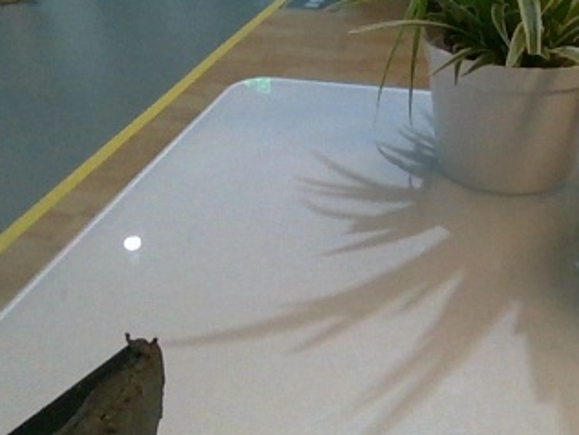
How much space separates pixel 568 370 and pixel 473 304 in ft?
0.302

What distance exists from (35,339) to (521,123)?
16.54 inches

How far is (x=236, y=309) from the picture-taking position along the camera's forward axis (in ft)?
1.824

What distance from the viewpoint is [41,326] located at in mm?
556

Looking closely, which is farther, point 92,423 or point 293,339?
point 293,339

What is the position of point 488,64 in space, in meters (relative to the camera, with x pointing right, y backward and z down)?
(0.167, -0.597, -0.128)

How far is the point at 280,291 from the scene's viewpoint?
572 millimetres

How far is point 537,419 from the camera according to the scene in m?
0.438

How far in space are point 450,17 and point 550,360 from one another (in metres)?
0.314

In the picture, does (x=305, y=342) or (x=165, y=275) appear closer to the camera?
(x=305, y=342)

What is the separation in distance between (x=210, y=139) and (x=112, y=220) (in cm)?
17.1

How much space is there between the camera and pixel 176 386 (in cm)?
49.2

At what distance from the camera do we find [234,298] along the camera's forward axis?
56.9 cm

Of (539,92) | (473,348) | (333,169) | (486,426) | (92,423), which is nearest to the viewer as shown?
(92,423)

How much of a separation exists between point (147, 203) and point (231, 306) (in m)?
0.183

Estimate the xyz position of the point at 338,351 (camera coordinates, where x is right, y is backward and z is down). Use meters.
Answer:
(0.035, -0.509, 0.093)

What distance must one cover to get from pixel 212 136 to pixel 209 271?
0.250m

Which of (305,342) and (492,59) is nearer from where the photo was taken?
(305,342)

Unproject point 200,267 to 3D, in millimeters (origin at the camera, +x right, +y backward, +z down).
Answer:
(-70, -606, 41)

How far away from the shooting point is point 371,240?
2.046 feet

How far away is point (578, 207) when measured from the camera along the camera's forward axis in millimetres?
648

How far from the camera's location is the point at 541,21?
572mm

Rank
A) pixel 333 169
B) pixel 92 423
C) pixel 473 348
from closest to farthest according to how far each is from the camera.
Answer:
pixel 92 423 → pixel 473 348 → pixel 333 169
